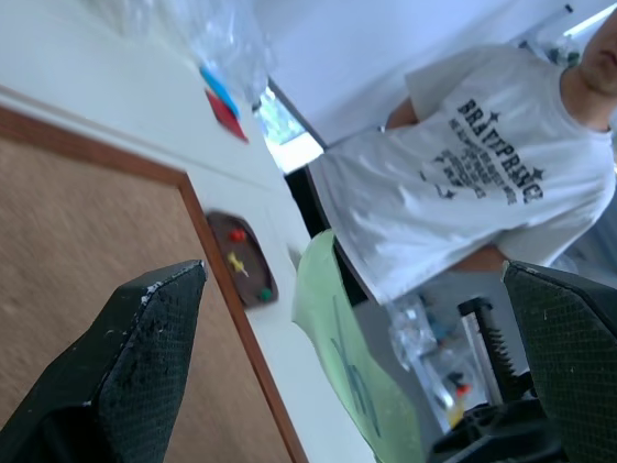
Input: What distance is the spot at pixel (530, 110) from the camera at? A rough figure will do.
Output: 85cm
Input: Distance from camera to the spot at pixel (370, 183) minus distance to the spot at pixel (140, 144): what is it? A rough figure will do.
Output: 56cm
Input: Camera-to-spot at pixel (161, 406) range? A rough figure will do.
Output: 8cm
